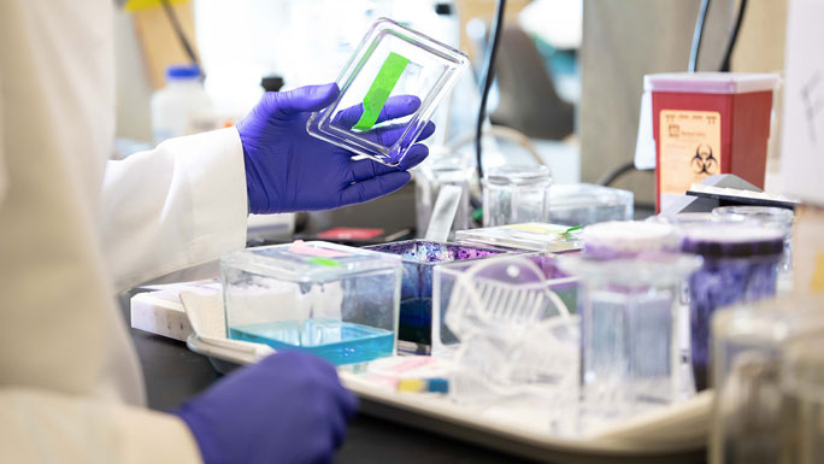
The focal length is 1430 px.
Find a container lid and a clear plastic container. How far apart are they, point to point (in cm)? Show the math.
Container lid: pixel (310, 262), depth ≈ 105.1 cm
Clear plastic container: pixel (315, 300), depth ≈ 103.5 cm
Difference in the image plane ≈ 2.8 cm
Depth difference = 105.1 − 103.5 = 1.6 cm
Distance = √(difference in the image plane² + depth difference²) = √(2.8² + 1.6²) = 3.2 cm
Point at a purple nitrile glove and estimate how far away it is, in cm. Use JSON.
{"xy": [317, 160], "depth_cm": 134.9}
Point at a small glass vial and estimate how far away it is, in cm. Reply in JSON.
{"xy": [630, 316], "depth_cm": 88.7}
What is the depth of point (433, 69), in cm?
125.2
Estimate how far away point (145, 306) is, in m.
1.226
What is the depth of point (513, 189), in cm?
148.0
